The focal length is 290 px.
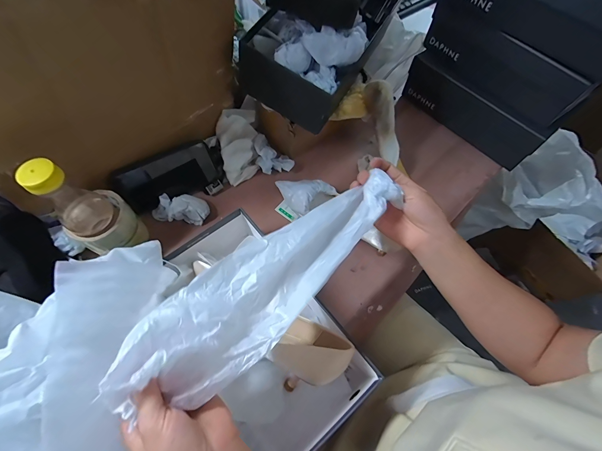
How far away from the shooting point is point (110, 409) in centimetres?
22.8

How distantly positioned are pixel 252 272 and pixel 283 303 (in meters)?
0.045

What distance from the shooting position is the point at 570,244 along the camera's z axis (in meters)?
0.938

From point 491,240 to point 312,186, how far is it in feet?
2.775

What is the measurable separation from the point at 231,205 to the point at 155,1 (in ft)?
1.017

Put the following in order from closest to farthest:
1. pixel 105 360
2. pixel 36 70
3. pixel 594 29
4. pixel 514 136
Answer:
pixel 105 360 < pixel 36 70 < pixel 594 29 < pixel 514 136

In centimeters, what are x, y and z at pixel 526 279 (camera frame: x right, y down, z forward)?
(78.4, 18.8, 100.9)

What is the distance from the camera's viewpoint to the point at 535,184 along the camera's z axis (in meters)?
0.816

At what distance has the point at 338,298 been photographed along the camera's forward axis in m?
0.463

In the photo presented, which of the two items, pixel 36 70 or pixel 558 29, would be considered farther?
pixel 558 29

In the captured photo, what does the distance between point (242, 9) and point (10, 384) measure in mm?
832

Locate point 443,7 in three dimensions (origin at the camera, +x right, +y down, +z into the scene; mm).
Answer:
(261, -399, 529)

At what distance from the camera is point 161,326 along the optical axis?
22.9 cm

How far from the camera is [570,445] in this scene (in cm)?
20.8

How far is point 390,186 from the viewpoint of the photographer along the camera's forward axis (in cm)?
32.4

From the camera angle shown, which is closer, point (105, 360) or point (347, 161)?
point (105, 360)

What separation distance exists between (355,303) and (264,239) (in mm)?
237

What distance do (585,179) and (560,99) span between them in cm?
35.9

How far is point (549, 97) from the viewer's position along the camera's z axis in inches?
19.38

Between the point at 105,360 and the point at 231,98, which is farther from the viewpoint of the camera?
the point at 231,98

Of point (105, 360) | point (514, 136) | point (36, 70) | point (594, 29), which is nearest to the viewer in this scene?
point (105, 360)

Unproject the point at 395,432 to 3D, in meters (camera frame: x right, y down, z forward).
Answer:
(0.122, 0.269, 0.377)

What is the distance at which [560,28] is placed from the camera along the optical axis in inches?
16.86
